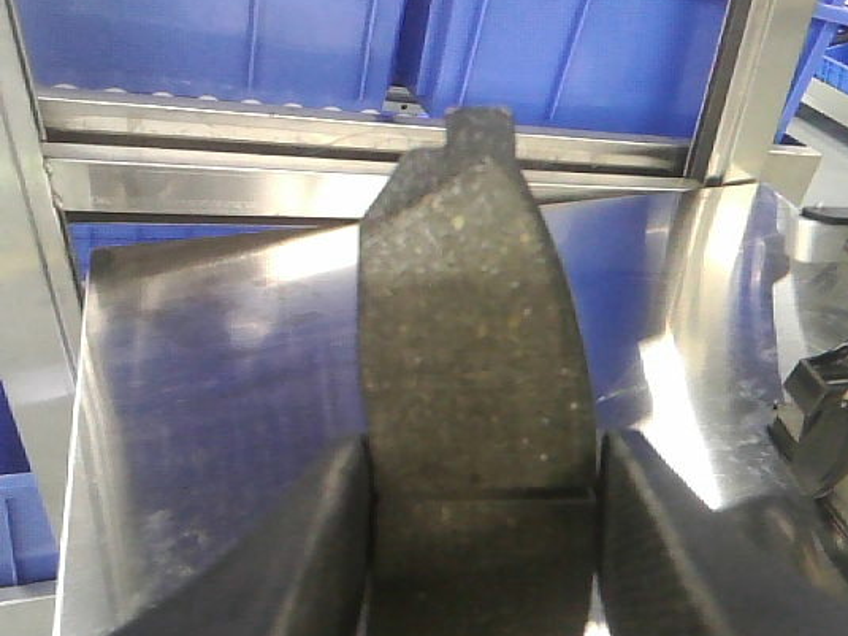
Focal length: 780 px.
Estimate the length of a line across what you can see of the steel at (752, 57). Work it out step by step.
True size ≈ 7.5 cm
Endpoints: (719, 47), (794, 70)
Size in pixels = √((794 - 719)² + (70 - 47)²) = 78 px
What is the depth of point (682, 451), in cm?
46.2
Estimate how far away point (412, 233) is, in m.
0.108
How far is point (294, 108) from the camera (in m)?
0.652
